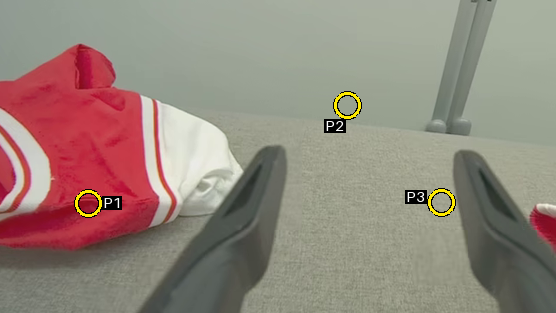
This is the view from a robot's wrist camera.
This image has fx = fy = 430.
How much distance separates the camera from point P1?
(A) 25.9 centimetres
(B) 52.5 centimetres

(A) 25.9 centimetres

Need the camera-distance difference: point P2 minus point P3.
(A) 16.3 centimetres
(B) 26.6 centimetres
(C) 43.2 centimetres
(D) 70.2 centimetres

(C) 43.2 centimetres

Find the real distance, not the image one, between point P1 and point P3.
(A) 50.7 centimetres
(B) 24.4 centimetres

(B) 24.4 centimetres

